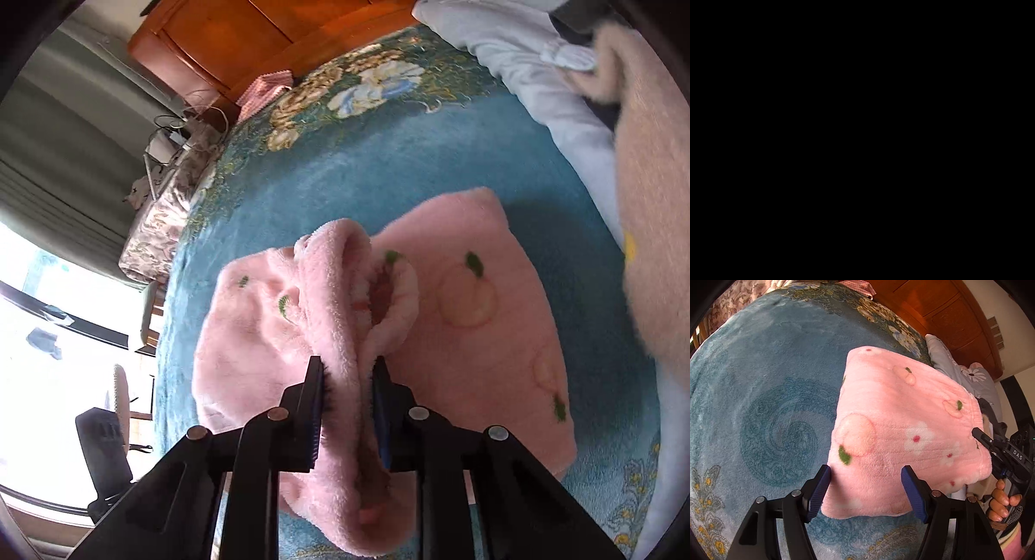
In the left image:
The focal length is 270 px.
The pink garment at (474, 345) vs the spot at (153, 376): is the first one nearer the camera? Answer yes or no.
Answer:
yes
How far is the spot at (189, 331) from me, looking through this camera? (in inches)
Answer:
About 15.5 in.
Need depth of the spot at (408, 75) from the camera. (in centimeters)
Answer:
I'd say 34.0 cm.
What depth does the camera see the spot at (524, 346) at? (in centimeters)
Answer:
Somewhere near 12.3 cm.
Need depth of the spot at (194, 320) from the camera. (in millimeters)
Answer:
Maybe 395 mm.
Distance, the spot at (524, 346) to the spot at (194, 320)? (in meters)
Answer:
Roughly 0.445 m.
